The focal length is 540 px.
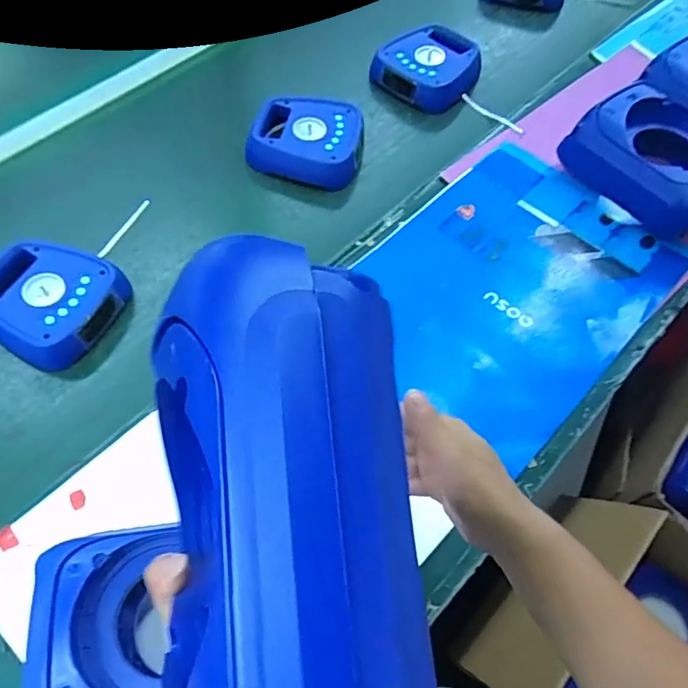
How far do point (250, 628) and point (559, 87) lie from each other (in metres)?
0.984

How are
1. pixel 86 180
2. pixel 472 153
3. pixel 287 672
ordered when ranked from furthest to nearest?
pixel 86 180, pixel 472 153, pixel 287 672

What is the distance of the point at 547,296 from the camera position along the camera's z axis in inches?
29.43

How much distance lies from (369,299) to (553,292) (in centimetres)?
59.4

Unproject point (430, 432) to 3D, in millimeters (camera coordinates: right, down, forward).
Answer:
(57, 60, 354)

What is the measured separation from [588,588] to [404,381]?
0.400m

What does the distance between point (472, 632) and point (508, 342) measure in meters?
0.497

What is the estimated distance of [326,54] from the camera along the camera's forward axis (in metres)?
0.996

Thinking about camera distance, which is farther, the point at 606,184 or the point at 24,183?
the point at 24,183

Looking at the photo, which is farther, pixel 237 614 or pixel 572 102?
pixel 572 102

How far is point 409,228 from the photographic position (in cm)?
79.1

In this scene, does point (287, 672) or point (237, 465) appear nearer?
point (287, 672)

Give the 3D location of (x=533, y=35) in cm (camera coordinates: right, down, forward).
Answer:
(33.4, -53.9, 104.4)

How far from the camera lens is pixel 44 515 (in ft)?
1.827

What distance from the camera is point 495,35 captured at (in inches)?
40.81

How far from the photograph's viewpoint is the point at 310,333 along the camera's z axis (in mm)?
200

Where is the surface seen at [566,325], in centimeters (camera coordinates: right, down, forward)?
(28.8, -2.1, 72.2)

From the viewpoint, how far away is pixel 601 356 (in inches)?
27.10

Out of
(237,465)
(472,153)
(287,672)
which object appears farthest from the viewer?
(472,153)

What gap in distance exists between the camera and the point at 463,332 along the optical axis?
72.3cm

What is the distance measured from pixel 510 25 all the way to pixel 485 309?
620mm

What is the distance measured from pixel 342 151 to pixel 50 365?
0.500 metres

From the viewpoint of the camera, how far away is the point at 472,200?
2.694 ft
